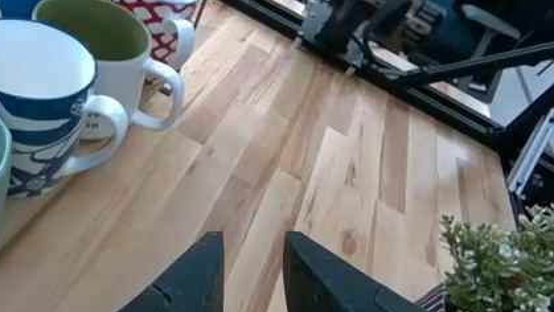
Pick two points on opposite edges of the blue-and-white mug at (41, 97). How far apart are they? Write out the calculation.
True size ≈ 11.3 cm
Edge pixels: (6, 19), (75, 172)
Apparent size = √((75 − 6)² + (172 − 19)²) = 168 px
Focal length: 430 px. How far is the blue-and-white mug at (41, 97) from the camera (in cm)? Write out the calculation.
Distance = focal length × true size ÷ apparent size = 430 × 11.3 ÷ 168 = 28.9 cm
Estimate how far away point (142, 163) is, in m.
0.450
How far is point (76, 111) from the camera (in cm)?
27.3
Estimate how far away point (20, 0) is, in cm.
33.8
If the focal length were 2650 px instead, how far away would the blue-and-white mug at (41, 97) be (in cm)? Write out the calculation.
Distance = focal length × true size ÷ apparent size = 2650 × 11.3 ÷ 168 = 178.2 cm
